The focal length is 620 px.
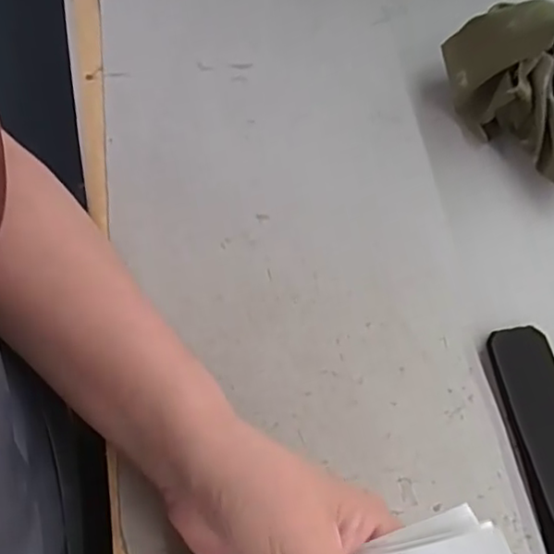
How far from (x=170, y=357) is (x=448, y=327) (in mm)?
165

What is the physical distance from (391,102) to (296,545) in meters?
0.295

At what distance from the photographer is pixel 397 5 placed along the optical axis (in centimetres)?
45.8

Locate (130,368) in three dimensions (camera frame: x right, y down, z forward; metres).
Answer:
(-0.069, 0.043, 0.282)

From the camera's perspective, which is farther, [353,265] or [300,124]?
[300,124]

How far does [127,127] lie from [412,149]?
0.189 meters

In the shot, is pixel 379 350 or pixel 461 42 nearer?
pixel 379 350

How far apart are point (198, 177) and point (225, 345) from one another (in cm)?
11.6

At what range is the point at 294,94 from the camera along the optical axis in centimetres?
42.9

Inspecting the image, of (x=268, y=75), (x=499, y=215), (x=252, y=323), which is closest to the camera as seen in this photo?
(x=252, y=323)

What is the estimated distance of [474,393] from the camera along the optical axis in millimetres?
350

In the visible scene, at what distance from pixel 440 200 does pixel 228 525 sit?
24.8 centimetres

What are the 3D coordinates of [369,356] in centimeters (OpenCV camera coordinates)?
(5.1, 4.5, 35.3)

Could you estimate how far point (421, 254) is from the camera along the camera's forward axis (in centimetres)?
38.6

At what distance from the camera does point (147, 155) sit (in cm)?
40.1

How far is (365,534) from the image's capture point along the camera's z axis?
26.1cm

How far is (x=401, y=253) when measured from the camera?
38.5cm

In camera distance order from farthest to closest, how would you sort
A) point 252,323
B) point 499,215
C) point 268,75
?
point 268,75 > point 499,215 > point 252,323

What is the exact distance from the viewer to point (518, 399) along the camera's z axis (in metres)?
0.350

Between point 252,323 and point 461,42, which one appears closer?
point 252,323

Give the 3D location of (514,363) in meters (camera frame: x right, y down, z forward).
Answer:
(0.130, 0.049, 0.356)

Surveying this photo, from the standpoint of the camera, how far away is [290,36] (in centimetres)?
44.5

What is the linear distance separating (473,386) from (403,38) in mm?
245
